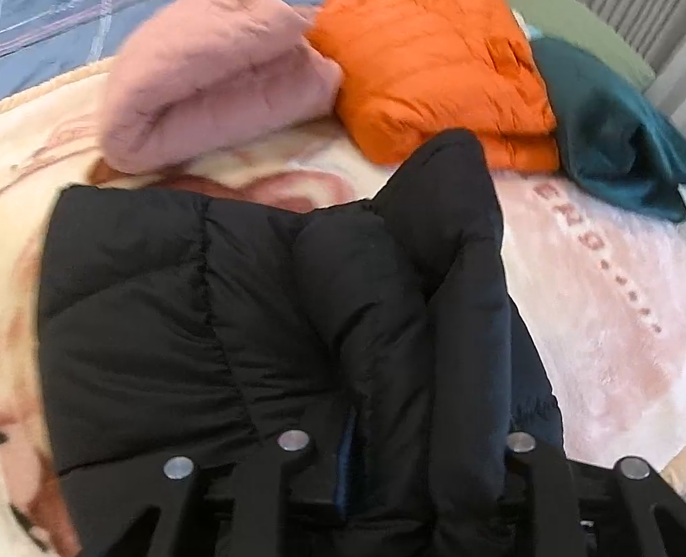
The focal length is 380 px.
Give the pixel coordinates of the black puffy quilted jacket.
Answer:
(255,306)

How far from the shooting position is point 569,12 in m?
0.704

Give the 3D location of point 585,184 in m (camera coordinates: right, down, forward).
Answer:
(0.259, -0.103, 0.345)

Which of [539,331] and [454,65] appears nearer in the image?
[539,331]

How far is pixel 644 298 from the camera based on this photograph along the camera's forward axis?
0.992 ft

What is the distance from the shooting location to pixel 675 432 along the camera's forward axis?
0.238 metres

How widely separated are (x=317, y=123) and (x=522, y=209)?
222mm

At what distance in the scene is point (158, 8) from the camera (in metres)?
0.612

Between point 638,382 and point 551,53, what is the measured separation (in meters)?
0.389

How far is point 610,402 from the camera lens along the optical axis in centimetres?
25.0

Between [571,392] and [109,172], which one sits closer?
[571,392]

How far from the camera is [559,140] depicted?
343 mm

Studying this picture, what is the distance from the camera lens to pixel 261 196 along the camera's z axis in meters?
0.316

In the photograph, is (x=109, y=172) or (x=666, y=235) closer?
(x=109, y=172)

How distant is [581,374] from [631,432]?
7.6cm

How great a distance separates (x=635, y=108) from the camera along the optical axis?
28.3 cm

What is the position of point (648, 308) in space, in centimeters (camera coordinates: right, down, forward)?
(30.6, 3.2, 29.8)

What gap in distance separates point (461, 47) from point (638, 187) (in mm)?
261
